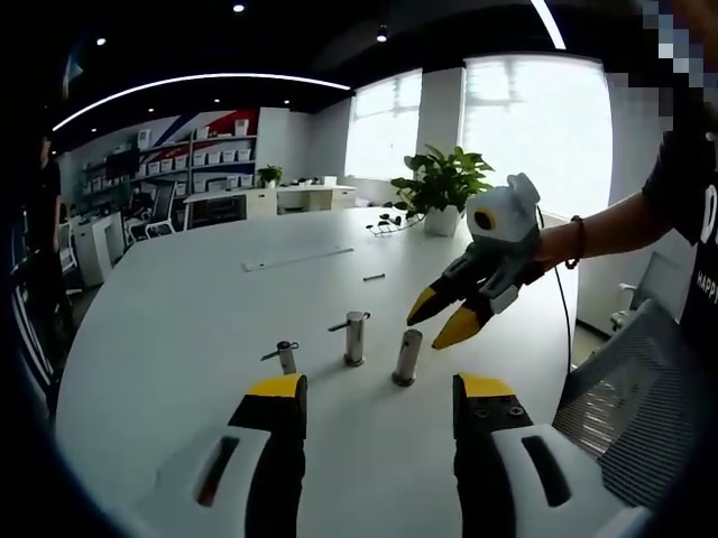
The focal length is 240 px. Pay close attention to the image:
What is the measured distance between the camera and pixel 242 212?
9.093 feet

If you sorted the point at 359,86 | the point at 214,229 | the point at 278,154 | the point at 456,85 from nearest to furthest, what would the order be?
the point at 214,229 < the point at 456,85 < the point at 359,86 < the point at 278,154

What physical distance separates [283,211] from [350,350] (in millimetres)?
4584

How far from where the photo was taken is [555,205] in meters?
1.730

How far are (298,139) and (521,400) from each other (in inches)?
238.32

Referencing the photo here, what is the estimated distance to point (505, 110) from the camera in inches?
72.13

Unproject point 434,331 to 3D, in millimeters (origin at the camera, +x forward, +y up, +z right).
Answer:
(339, -86, 89)

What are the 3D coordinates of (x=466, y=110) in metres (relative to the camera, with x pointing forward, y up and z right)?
(2.182, 1.934, 1.078)

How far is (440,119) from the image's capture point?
243.0 centimetres

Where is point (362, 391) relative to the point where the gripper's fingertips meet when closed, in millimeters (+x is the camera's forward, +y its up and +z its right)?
(113, -67, -17)

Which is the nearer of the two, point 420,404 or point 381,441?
point 381,441

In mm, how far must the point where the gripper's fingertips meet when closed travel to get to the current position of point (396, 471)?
111

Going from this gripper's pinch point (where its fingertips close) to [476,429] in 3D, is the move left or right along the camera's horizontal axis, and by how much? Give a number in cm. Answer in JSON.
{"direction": "right", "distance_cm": 3.0}

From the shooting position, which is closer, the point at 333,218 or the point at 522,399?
the point at 522,399

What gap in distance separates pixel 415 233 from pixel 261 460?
0.885 metres

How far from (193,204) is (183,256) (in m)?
4.139

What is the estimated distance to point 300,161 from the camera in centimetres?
506.5

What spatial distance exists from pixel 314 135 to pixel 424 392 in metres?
6.010

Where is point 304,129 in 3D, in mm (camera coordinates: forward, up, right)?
(4830, 3499, -1719)

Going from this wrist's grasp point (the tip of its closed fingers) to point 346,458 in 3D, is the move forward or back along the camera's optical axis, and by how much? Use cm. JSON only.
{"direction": "forward", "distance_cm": 3.9}

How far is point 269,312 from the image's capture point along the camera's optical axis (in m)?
0.344

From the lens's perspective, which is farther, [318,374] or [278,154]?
[278,154]

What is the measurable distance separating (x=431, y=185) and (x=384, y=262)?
0.410 m

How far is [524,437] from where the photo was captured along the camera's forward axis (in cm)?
5.0

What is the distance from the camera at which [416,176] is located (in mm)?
913

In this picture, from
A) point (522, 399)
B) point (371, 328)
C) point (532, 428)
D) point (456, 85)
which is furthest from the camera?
point (456, 85)

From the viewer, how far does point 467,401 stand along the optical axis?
0.078 meters
